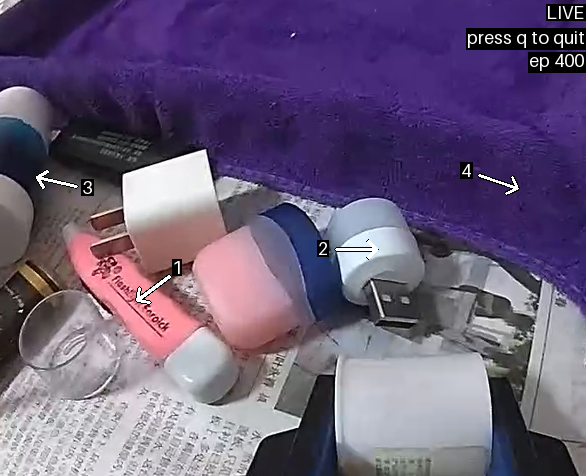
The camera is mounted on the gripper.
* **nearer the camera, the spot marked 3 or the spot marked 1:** the spot marked 1
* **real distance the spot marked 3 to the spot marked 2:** 14 cm
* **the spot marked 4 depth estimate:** 13 cm
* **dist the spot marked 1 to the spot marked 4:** 11 cm
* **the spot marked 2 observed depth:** 13 cm
